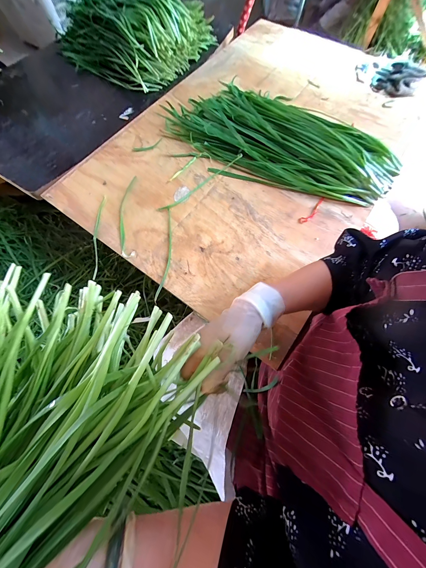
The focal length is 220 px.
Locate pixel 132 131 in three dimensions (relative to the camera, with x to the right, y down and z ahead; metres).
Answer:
(-0.202, -0.387, 0.558)

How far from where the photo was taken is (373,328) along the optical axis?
8.49 inches

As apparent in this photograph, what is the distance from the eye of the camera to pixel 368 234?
76.3cm

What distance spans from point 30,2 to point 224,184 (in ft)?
6.709

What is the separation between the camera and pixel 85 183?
506mm

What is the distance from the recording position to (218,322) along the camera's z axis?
241mm

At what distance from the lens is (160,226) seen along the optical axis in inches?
18.17

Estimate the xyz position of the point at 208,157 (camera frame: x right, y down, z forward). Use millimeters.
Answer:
(-10, -299, 520)

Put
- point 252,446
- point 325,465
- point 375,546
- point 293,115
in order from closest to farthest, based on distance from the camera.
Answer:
point 375,546, point 325,465, point 252,446, point 293,115

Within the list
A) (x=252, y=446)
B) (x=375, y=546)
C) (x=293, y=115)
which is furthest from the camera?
(x=293, y=115)

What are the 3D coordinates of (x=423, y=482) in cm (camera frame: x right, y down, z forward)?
(13.4, 12.6, 14.4)

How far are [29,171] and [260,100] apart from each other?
0.588 m

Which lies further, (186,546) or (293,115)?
(293,115)

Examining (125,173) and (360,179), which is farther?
(125,173)

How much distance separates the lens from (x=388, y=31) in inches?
58.47

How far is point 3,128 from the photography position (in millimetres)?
603

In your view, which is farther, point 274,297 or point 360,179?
point 360,179

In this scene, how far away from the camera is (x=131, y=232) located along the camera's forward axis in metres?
0.460

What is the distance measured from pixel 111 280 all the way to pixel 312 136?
2.455 feet

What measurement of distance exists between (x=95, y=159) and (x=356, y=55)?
82.7 centimetres

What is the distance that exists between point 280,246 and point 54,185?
521mm

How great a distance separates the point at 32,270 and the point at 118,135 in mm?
554

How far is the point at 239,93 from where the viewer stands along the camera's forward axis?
1.808 feet
